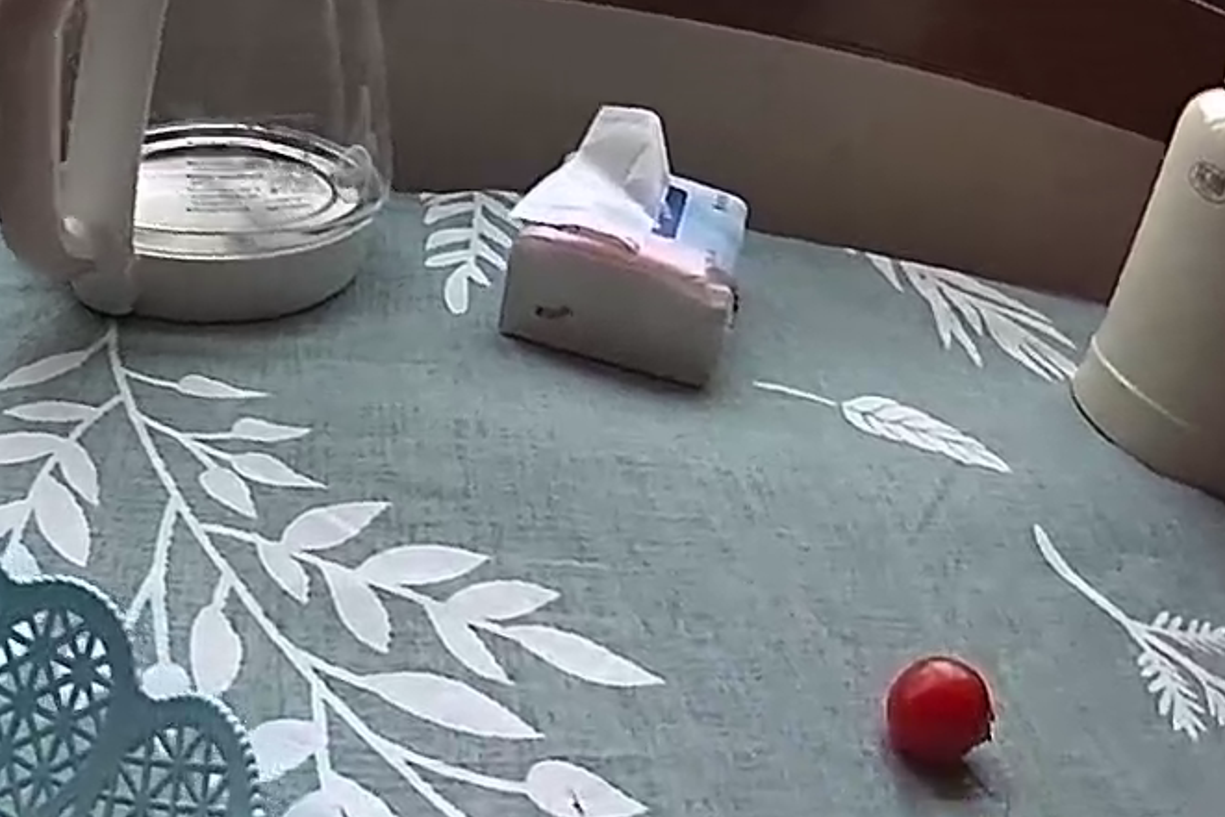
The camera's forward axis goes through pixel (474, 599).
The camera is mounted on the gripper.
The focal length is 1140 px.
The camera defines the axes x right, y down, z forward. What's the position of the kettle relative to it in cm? (-11.5, -17.2, 46.2)
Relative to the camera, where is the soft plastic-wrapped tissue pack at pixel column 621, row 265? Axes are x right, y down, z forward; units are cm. (5.8, -12.2, 43.8)
